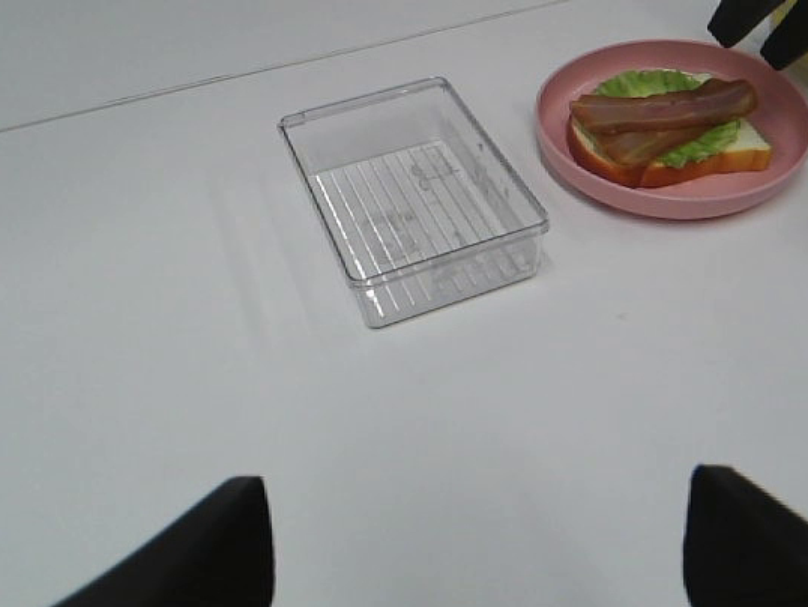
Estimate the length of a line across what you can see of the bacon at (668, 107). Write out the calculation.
True size: about 13.4 cm
Edges: (575, 119), (755, 96)
Size in pixels = sqrt((755 - 575)^2 + (119 - 96)^2) = 181 px
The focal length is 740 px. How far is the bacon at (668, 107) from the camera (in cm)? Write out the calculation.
Distance from the camera = focal length * true size / size in pixels = 740 * 13.4 / 181 = 54.8 cm
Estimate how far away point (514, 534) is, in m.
0.381
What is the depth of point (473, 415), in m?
0.429
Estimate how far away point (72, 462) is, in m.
0.418
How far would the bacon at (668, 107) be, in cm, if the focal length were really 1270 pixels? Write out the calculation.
Distance from the camera = focal length * true size / size in pixels = 1270 * 13.4 / 181 = 94.0 cm
